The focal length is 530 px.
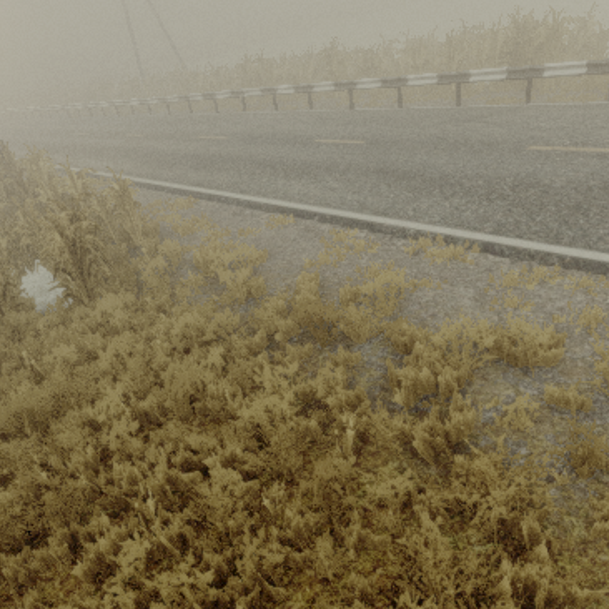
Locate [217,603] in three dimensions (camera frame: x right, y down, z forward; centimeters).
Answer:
(-70, 240, 401)

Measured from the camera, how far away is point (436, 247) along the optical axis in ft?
27.9

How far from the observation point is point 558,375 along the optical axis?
5786mm

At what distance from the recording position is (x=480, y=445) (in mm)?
5138

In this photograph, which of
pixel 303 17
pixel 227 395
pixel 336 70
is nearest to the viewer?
pixel 227 395

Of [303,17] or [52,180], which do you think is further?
[303,17]

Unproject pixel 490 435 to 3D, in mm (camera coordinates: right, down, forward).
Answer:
(1703, 1248, 5206)

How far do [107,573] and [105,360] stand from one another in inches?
129

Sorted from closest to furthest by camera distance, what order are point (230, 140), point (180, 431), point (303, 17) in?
1. point (180, 431)
2. point (230, 140)
3. point (303, 17)

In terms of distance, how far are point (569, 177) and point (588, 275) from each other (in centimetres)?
301

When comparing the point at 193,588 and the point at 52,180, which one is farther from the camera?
the point at 52,180

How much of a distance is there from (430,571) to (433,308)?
4.12 meters

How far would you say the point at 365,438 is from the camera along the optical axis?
18.1 feet

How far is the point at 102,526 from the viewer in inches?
184

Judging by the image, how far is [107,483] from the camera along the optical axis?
5339 mm

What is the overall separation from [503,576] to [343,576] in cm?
117

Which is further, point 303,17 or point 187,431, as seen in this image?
point 303,17

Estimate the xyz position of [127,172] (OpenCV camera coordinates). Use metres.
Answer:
(-5.83, -4.27, 17.16)

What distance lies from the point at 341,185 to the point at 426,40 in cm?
1434

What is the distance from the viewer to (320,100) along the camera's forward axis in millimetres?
22461

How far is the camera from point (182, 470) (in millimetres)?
5346

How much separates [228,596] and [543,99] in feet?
51.0
